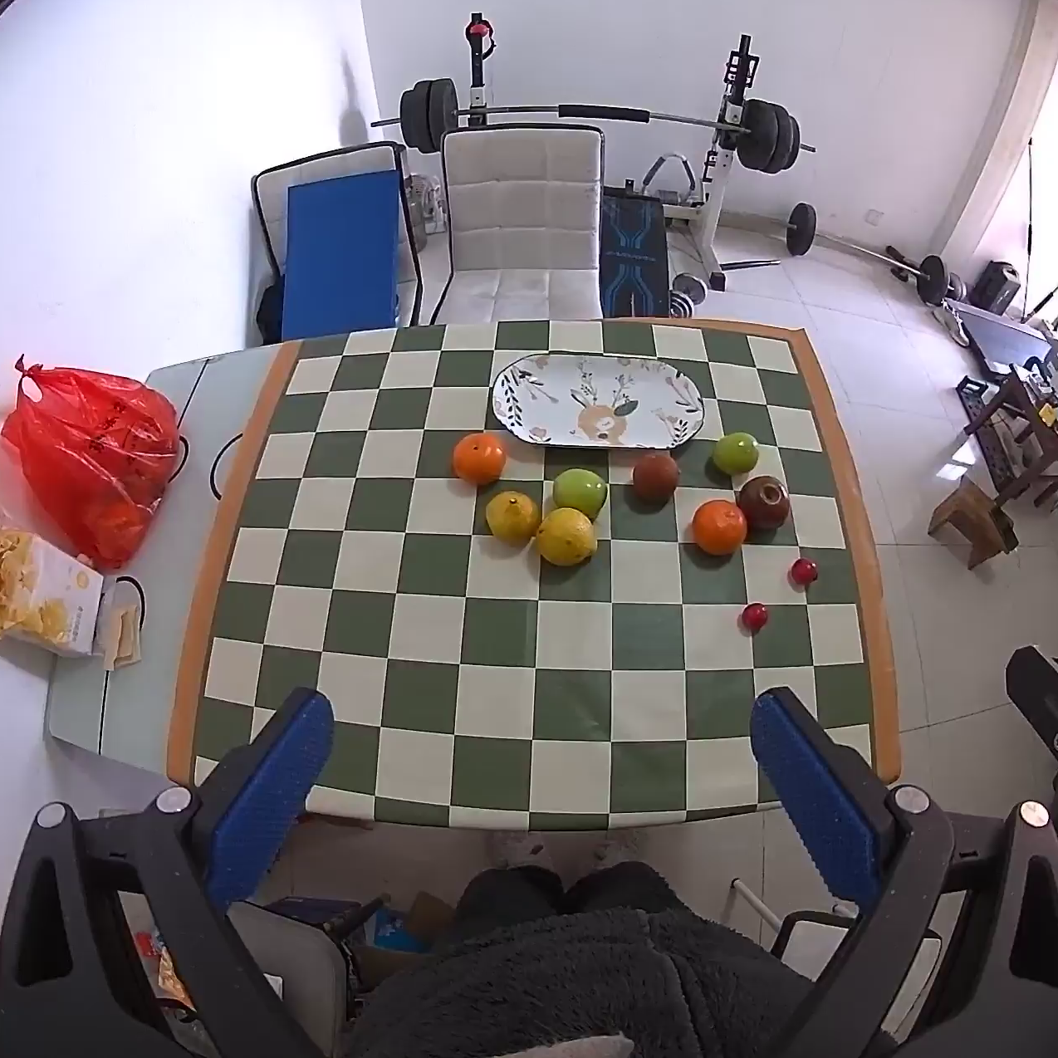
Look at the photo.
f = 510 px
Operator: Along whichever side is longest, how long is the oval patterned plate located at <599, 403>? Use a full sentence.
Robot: The length of the oval patterned plate located at <599, 403> is about 27.8 centimeters.
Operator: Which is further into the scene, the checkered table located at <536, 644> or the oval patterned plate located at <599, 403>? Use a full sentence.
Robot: Measured from the camera, the farther of the checkered table located at <536, 644> and the oval patterned plate located at <599, 403> is the oval patterned plate.
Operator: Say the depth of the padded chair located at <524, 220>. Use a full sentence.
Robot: In this image, the depth of the padded chair located at <524, 220> is roughly 111.9 centimeters.
